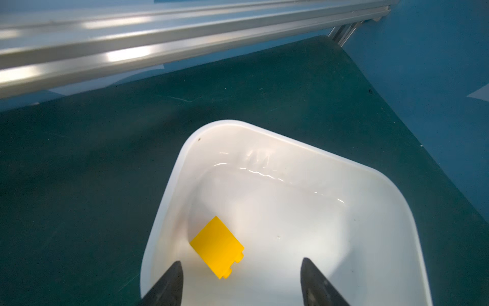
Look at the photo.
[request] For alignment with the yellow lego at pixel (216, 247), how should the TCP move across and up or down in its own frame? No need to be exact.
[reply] Move the gripper 2 cm to the left and 4 cm down.
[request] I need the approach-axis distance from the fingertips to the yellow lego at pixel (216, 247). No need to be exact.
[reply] Roughly 4 cm ahead of the tips.
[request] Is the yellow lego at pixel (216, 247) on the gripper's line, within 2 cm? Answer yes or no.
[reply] No.
